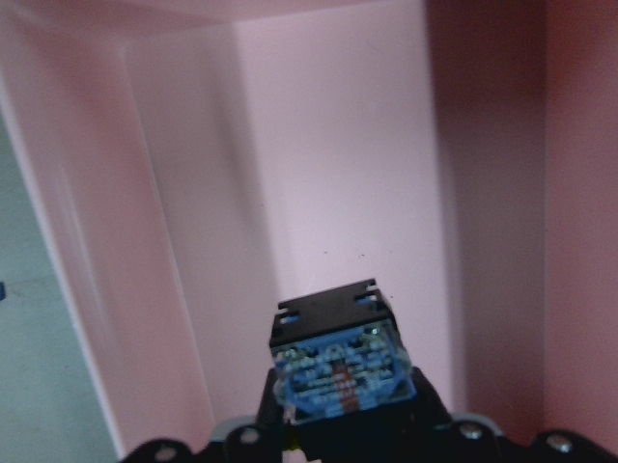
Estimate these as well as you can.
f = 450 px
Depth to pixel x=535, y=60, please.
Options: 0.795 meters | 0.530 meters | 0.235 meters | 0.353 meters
0.235 meters
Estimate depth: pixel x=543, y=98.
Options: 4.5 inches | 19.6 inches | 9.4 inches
9.4 inches
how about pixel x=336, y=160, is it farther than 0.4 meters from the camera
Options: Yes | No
No
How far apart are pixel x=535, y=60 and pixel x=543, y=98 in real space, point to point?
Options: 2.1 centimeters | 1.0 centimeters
2.1 centimeters
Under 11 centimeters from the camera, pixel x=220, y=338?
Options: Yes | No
No
